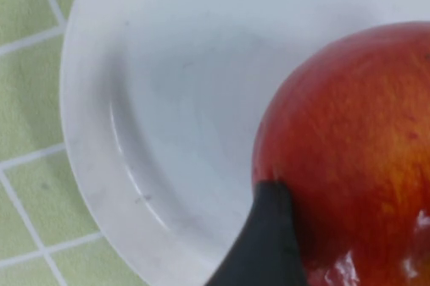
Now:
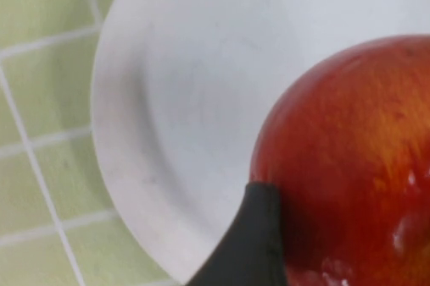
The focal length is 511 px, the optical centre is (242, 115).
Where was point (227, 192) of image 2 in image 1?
[230, 204]
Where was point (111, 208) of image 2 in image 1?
[101, 229]
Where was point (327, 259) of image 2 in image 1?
moved
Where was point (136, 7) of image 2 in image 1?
[102, 4]
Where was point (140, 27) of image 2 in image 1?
[110, 27]
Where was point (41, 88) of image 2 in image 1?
[3, 103]
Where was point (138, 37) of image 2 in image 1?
[110, 39]
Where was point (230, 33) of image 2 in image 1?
[219, 25]
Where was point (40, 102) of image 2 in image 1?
[5, 119]
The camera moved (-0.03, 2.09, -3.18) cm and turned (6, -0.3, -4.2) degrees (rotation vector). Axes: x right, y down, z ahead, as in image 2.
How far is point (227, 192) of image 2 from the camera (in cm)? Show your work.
In image 1: (230, 204)
Lens distortion: small
With the camera's turn undone = (230, 204) rotated by (-6, 0.3, 4.2) degrees = (224, 259)
Parallax in y = 259 - 192 = 67 px
Pixels from centre = 259 - 115 = 144 px
Depth = (focal length * move down - pixels from centre * move ahead) / parallax = (511 * 2.09 - 144 * (-3.18)) / 67 = (1067.99 - (-457.92)) / 67 = 1525.91 / 67 = 22.8 cm
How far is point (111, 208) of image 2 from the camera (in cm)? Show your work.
In image 1: (101, 229)
Lens distortion: small
With the camera's turn undone = (101, 229) rotated by (-6, 0.3, 4.2) degrees = (90, 275)
Parallax in y = 275 - 208 = 67 px
Pixels from centre = 275 - 115 = 160 px
Depth = (focal length * move down - pixels from centre * move ahead) / parallax = (511 * 2.09 - 160 * (-3.18)) / 67 = (1067.99 - (-508.8)) / 67 = 1576.79 / 67 = 23.5 cm
